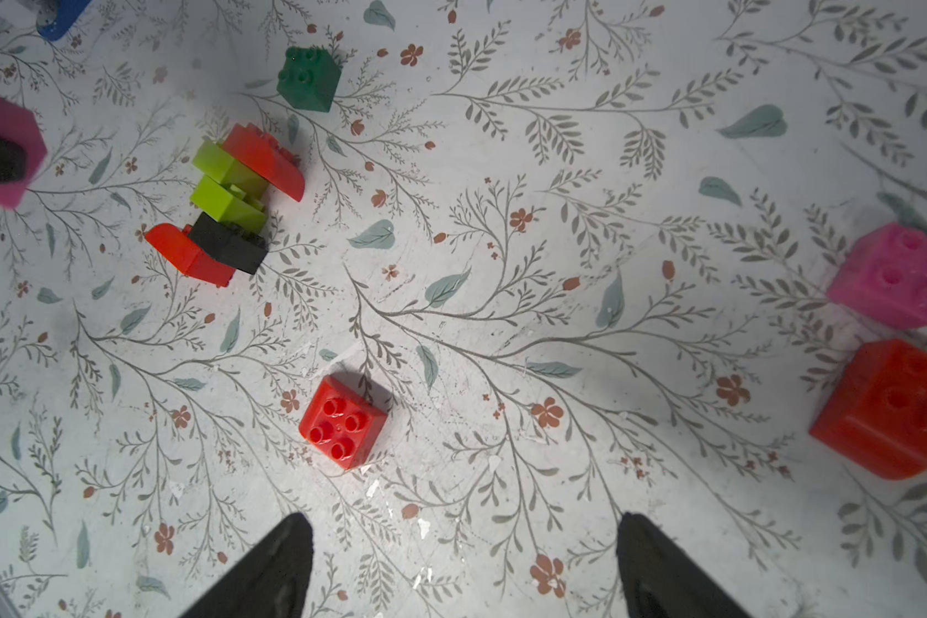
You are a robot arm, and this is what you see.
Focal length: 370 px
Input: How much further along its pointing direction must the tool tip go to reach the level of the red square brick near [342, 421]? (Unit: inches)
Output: approx. 4.1 inches
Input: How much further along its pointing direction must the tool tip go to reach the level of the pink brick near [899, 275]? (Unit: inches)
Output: approx. 3.5 inches
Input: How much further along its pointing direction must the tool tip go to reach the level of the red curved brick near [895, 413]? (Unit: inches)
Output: approx. 2.3 inches
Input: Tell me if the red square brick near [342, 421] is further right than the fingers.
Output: no
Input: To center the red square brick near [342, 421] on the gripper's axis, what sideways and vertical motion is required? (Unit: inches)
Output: left 2.9 inches; down 2.1 inches
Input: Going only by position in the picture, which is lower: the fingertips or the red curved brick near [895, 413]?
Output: the fingertips
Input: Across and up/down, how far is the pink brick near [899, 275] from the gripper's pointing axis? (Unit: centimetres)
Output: right 18.1 centimetres; up 3.5 centimetres
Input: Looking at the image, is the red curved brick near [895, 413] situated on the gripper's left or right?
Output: right
